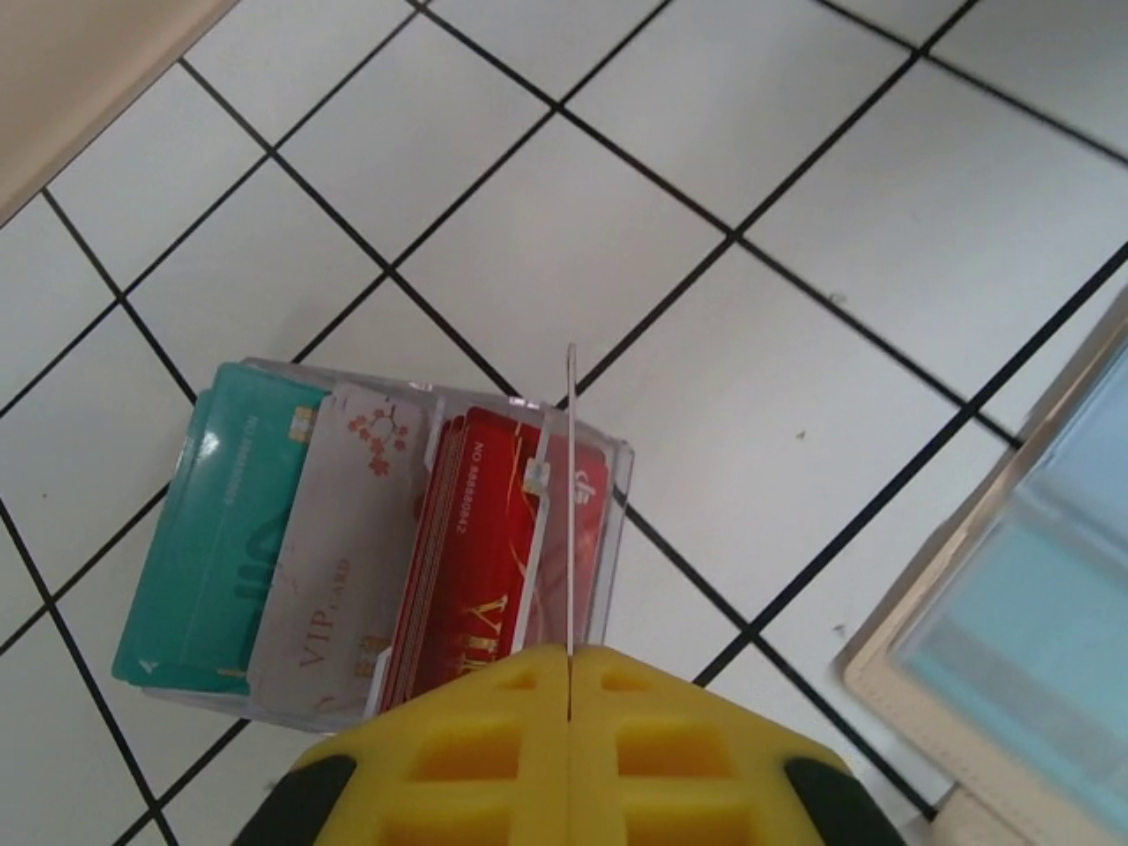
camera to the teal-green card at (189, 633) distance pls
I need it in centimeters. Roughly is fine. 19cm.
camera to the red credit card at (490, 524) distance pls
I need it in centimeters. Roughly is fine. 20cm.
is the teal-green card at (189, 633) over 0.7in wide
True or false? True.
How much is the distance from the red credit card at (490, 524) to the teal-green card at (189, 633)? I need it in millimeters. 89mm.
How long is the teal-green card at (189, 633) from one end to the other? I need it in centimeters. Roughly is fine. 9cm.
